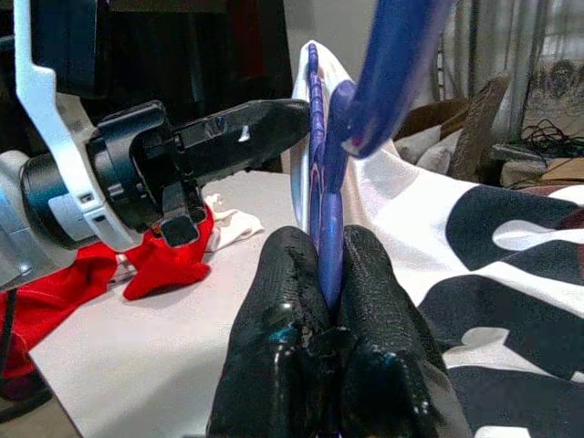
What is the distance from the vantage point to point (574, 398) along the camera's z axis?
170mm

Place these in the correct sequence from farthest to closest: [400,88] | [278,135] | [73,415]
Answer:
[73,415], [278,135], [400,88]

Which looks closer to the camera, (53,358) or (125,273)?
(53,358)

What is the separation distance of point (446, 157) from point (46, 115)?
4.503ft

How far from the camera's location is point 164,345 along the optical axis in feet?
1.311

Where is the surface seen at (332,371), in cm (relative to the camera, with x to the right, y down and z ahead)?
(0.7, 2.6, 6.0)

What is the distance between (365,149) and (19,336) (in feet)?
1.710

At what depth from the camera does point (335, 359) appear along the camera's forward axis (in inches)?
2.40

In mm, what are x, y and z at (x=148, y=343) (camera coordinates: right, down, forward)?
(-155, 143, 407)

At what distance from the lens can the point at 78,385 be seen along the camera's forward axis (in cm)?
36.3

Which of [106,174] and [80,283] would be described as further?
[80,283]

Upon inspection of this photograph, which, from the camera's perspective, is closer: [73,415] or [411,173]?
[411,173]

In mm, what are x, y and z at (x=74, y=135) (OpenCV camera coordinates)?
(-89, -33, 153)

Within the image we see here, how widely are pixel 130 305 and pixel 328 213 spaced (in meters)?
0.477

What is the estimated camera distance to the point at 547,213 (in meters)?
0.190

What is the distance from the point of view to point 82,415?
1.066ft

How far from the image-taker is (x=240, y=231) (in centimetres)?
63.9

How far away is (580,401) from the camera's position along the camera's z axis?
168 mm

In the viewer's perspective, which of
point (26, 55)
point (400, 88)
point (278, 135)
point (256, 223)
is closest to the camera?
point (400, 88)

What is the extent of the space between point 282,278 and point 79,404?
368 millimetres

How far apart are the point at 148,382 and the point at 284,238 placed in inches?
13.40

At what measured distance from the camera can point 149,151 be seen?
16.8cm
